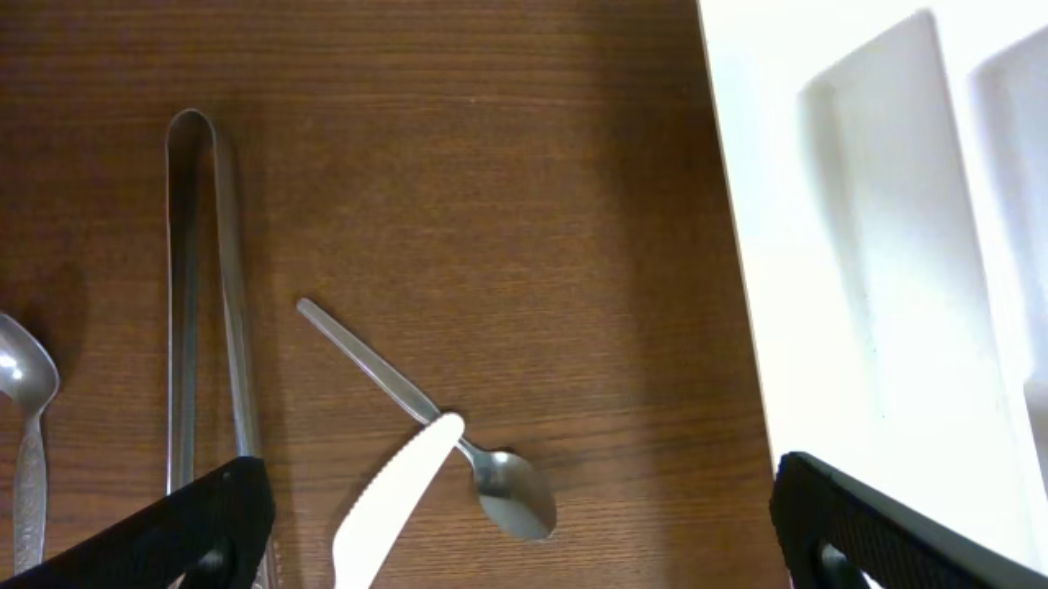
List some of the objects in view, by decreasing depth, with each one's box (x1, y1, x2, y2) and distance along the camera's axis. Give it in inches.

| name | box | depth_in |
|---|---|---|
| metal tongs | [167, 110, 277, 589] | 9.0 |
| white plastic tray | [699, 0, 1048, 571] | 8.7 |
| white plastic knife | [332, 412, 465, 589] | 8.5 |
| metal spoon | [296, 298, 557, 540] | 8.4 |
| metal spoon | [0, 314, 59, 574] | 8.2 |

